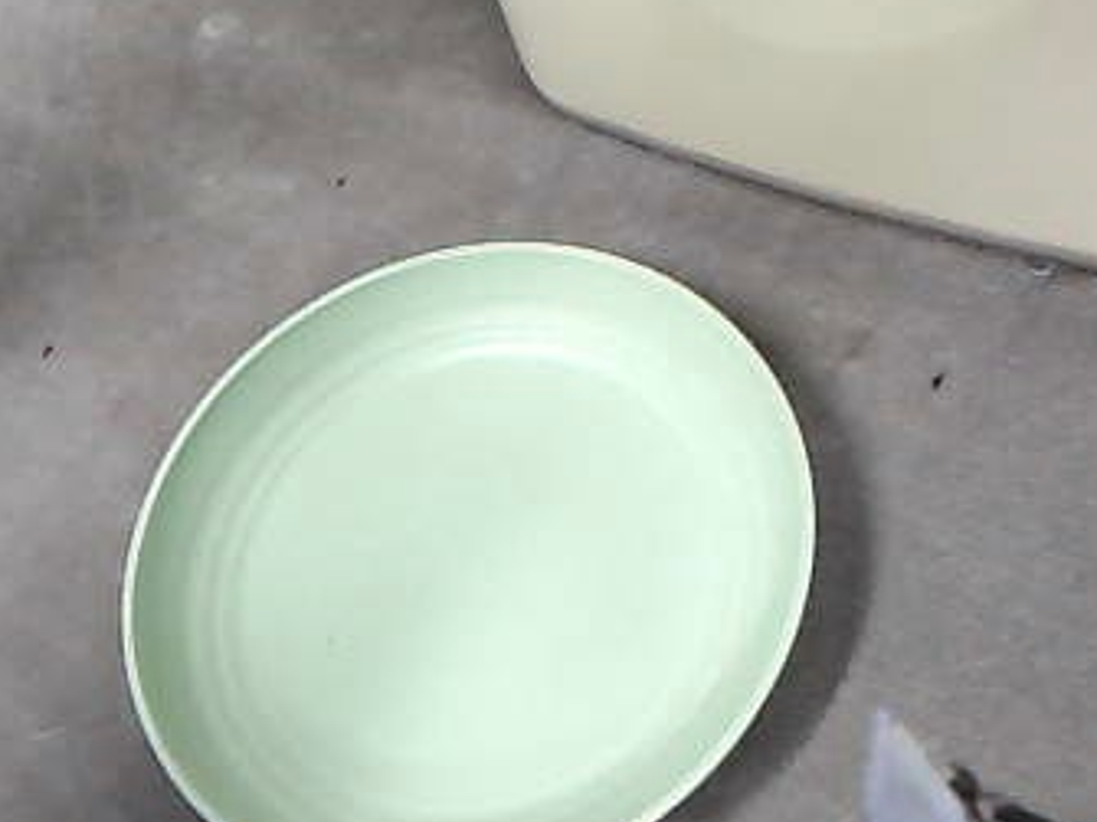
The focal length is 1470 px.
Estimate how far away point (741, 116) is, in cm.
41.3
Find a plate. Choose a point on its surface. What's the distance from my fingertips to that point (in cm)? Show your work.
Where the fingertips would meet: pixel (378, 784), depth: about 13.4 cm
Plate: pixel (469, 555), depth: about 42.4 cm
Ahead = object depth - fingertip depth = 42.4 - 13.4 = 29.0 cm
Right of the fingertips: about 2.6 cm
Down from the fingertips: about -1.0 cm
Straight-line distance = sqrt(ahead^2 + right^2 + down^2) = sqrt(29.0^2 + 2.6^2 + (-1.0)^2) = 29.1 cm
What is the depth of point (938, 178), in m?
0.39
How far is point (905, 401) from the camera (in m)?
0.41
